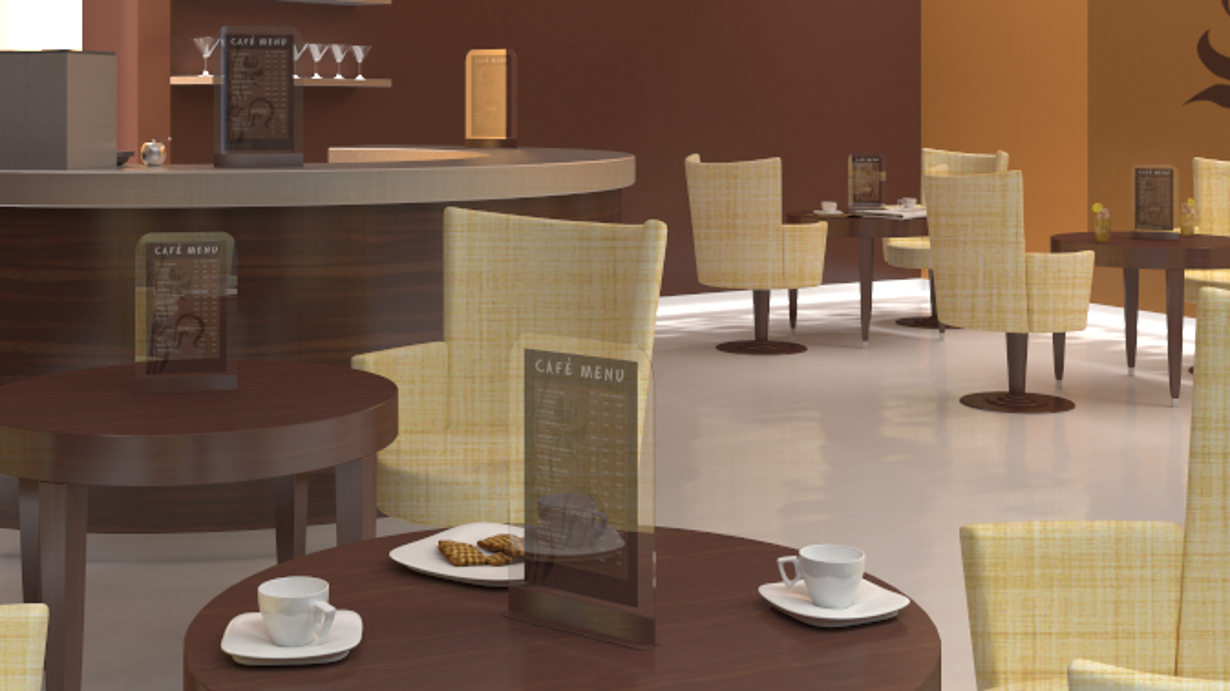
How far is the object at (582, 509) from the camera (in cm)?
187.4
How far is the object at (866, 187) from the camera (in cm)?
897.4
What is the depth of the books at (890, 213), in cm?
869.8
